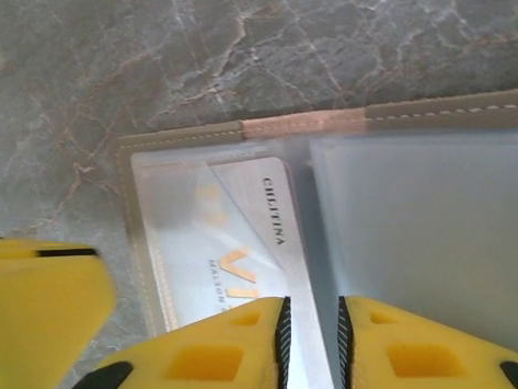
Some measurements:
In a straight line, how far is the white VIP card from the fingertips? Tell me briefly.
Answer:
Distance from the claw tips to the white VIP card is estimated at 43 millimeters.
